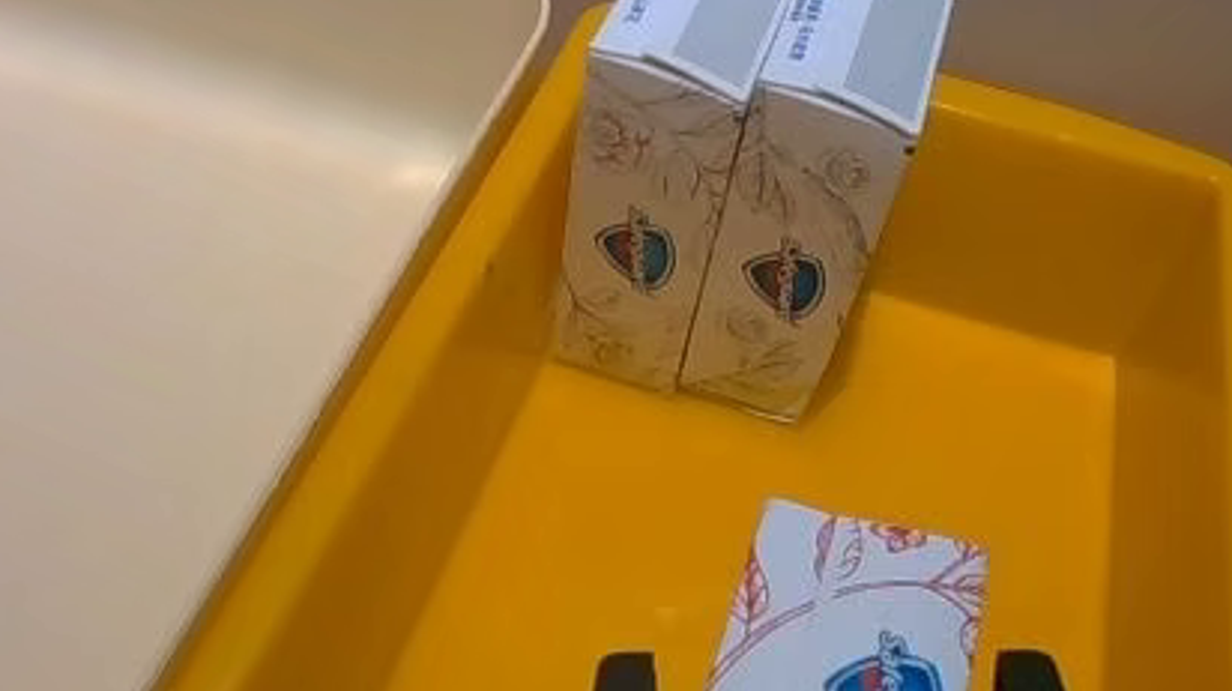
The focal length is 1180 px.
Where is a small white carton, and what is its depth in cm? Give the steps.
Location: (680, 43)
Edge pixels: (582, 126), (728, 169)
Size in the image = sqrt((728 - 582)^2 + (169 - 126)^2) = 152 px
Actual size ≈ 3.3 cm
Depth = focal length * actual size / size in the image = 1180 * 3.3 / 152 = 25.6 cm
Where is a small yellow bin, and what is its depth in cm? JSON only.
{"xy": [500, 516], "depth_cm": 28.5}
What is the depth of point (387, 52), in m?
0.341
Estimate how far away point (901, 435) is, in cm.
32.1
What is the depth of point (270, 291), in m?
0.320
